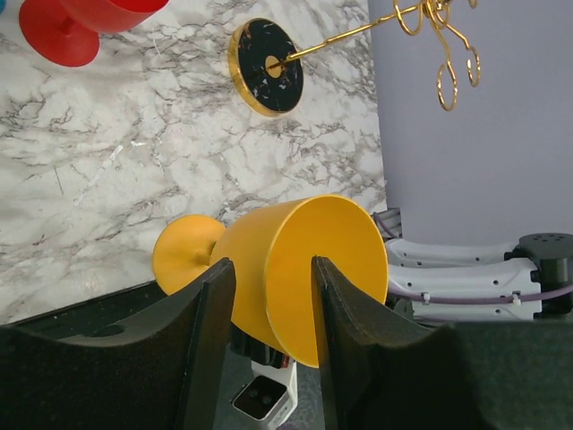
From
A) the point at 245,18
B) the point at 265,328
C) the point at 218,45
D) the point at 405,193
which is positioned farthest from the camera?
the point at 405,193

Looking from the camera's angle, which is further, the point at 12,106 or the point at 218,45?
the point at 218,45

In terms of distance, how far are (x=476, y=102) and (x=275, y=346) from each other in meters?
0.776

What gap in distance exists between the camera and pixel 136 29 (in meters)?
0.440

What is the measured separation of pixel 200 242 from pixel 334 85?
1.851ft

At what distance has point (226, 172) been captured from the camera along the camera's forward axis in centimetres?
54.0

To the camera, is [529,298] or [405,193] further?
[405,193]

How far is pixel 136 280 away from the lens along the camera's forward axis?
0.440 m

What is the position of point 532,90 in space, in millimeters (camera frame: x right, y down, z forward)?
(476, -253, 681)

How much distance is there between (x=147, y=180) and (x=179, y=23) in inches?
8.89

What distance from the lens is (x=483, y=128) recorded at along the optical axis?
0.750m

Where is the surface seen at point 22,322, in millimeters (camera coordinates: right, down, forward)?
(-274, 105, 356)

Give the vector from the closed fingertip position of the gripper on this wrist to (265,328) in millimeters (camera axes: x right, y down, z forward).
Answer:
(-4, 32, 15)

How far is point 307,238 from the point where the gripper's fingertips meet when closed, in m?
0.072

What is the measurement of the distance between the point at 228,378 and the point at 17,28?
19.16 inches

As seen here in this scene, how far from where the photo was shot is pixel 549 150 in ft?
2.230

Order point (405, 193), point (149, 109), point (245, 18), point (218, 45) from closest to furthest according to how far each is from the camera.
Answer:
1. point (149, 109)
2. point (218, 45)
3. point (245, 18)
4. point (405, 193)

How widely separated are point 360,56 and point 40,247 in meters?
0.740

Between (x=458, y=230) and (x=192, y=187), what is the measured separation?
0.630 metres

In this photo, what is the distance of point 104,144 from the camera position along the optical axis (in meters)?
0.413

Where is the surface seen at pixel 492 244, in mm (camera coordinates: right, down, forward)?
(454, 54, 778)

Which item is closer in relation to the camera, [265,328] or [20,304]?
[265,328]

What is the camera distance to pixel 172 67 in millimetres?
475

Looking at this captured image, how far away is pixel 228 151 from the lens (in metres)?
0.543

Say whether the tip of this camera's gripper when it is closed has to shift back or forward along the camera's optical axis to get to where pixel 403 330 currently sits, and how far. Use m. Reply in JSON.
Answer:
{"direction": "back", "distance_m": 0.077}

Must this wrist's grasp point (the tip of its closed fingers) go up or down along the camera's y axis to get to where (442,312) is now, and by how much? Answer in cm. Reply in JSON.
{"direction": "down", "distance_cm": 9.0}

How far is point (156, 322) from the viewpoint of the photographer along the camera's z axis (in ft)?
0.260
